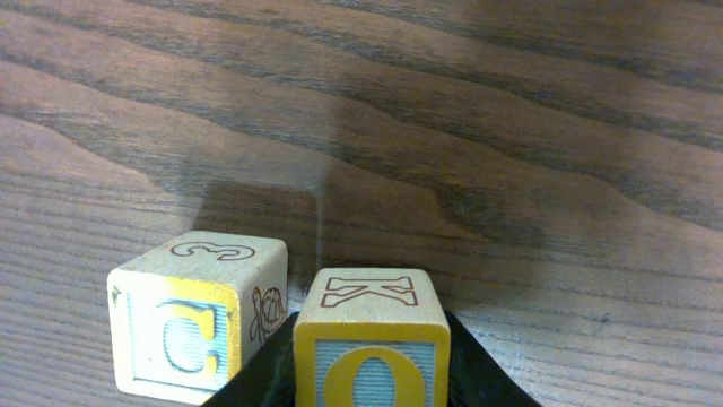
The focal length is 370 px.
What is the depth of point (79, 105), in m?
0.101
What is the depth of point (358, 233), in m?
0.099
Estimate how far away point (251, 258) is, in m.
0.088
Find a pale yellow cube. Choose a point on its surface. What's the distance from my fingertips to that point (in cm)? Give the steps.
Where the fingertips would meet: pixel (360, 334), depth ≈ 9.5 cm
Pale yellow cube: pixel (373, 338), depth ≈ 6.8 cm
Forward = object depth - fingertip depth = 6.8 - 9.5 = -2.7 cm
Right of the fingertips ≈ 0.3 cm
Down from the fingertips ≈ -0.9 cm
Total distance = √(forward² + right² + down²) = √((-2.7)² + 0.3² + (-0.9)²) = 2.9 cm
